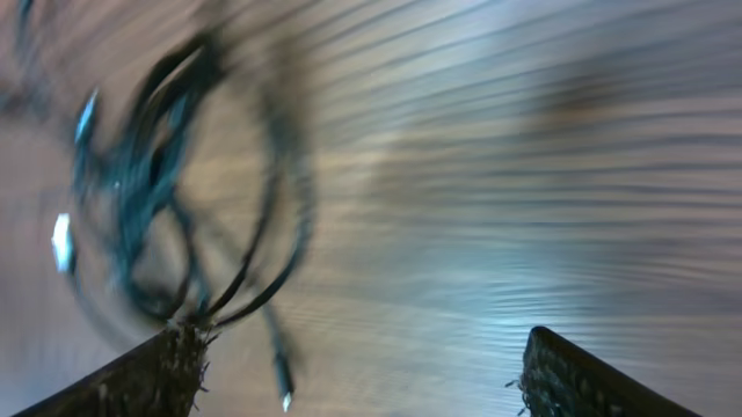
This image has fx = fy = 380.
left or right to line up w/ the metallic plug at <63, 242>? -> Left
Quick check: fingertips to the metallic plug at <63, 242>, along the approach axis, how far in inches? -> Approx. 7.0 inches
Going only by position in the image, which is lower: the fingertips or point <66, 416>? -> Point <66, 416>
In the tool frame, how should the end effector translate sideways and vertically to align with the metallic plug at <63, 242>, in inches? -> 9.3 inches to the left, 2.9 inches down
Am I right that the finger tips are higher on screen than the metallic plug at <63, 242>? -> No
